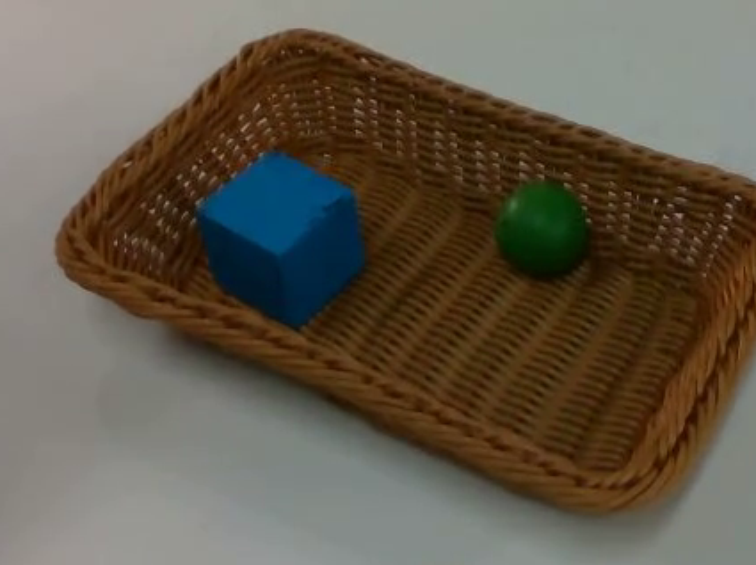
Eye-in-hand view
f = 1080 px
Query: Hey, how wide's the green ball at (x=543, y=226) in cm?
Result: About 4.3 centimeters, judging by the image.
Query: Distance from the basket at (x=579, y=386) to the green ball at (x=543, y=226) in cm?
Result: I get 7.9 centimeters.
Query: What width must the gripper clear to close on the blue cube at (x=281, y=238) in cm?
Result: It's about 7.5 centimeters across.
